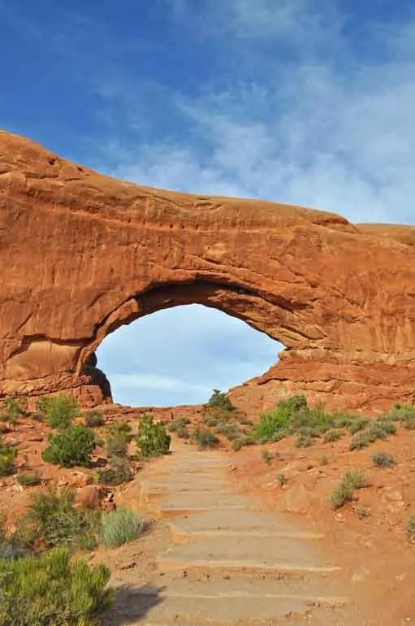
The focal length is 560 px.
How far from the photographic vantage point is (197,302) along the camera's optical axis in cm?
2809

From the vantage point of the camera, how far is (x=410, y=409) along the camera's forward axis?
1602 centimetres

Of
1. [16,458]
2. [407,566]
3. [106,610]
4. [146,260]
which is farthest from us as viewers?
[146,260]

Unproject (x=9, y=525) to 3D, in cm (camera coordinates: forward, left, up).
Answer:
(879, 310, -332)

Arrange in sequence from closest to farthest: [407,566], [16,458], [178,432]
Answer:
1. [407,566]
2. [16,458]
3. [178,432]

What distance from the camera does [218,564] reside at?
575 centimetres

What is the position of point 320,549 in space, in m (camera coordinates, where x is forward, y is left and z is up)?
(6.22, -1.25, -2.62)

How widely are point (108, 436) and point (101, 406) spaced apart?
6.36m

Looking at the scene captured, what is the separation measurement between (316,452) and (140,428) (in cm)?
818

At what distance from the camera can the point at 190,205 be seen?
1060 inches

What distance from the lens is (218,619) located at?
4.45m

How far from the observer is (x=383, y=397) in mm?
26703

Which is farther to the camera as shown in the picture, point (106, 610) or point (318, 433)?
point (318, 433)

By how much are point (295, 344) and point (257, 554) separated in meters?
22.3

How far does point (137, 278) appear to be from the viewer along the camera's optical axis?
25.5 metres

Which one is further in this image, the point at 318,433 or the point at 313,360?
the point at 313,360

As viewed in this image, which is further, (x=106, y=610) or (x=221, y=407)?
(x=221, y=407)

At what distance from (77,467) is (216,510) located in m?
4.83

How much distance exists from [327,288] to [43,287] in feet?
43.9

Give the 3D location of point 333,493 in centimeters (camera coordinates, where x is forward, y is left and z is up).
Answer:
(729, -164, -234)

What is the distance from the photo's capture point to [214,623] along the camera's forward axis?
4.39m

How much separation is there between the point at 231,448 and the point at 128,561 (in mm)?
11219

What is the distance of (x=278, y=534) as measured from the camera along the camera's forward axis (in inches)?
267
